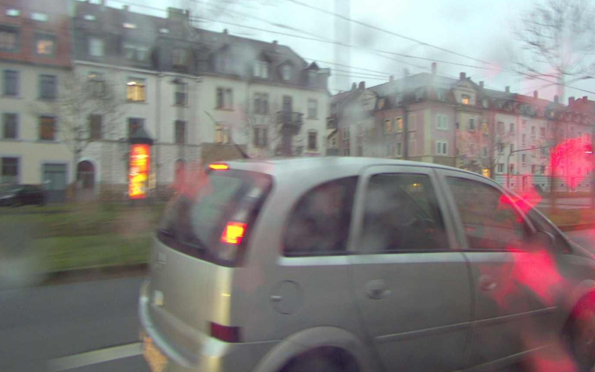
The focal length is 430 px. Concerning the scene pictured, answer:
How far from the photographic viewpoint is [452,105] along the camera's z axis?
6154cm

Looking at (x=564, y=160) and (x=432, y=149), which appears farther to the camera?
(x=564, y=160)

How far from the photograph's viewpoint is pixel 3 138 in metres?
32.7

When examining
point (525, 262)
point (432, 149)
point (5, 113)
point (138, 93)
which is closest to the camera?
point (525, 262)

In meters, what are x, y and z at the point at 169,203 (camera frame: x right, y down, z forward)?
(-0.58, 0.08, 1.90)

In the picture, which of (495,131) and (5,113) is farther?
(495,131)

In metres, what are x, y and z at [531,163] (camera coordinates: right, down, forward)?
(39.20, -3.58, 73.04)

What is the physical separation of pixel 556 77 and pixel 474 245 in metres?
16.1

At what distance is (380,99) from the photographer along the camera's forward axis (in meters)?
66.5

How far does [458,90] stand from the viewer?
2458 inches

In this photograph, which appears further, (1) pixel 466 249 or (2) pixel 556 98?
(2) pixel 556 98

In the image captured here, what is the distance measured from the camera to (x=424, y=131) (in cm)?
5901

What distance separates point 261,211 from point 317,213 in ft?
1.15

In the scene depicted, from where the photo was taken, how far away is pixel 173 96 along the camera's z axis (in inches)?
1578

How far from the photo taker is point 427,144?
193ft

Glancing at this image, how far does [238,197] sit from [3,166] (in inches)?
1514

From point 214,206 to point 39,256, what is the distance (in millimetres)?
6088

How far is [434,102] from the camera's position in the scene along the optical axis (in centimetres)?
5964

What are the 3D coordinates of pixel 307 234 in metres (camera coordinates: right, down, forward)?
(0.05, 0.25, 2.31)

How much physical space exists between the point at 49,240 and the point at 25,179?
2992cm

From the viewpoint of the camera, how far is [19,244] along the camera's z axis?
816cm

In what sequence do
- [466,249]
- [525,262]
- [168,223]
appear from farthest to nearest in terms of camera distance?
1. [525,262]
2. [466,249]
3. [168,223]

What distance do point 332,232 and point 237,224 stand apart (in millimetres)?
499
